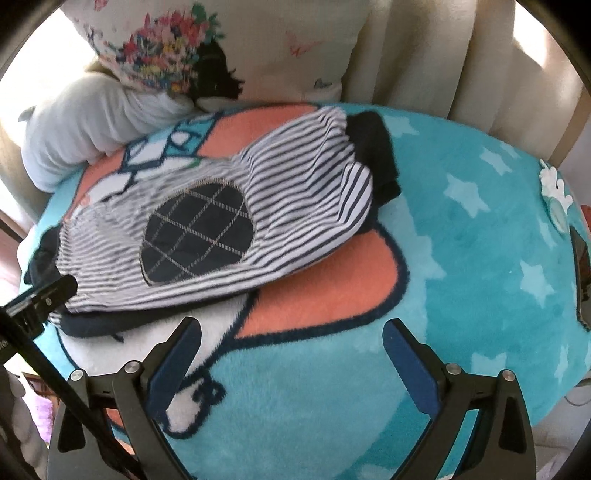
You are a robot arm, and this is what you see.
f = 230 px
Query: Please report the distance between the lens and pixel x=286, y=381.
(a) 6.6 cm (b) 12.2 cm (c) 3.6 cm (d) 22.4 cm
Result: b
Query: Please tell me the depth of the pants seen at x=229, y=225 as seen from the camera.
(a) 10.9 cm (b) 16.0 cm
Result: b
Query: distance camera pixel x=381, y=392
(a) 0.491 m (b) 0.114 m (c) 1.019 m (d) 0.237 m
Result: b
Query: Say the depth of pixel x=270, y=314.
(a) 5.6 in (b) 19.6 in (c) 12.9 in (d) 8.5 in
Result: a
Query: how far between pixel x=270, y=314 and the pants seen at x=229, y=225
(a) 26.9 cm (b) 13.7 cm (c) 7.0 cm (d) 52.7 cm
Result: c
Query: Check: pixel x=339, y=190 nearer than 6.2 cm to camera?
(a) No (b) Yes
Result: a
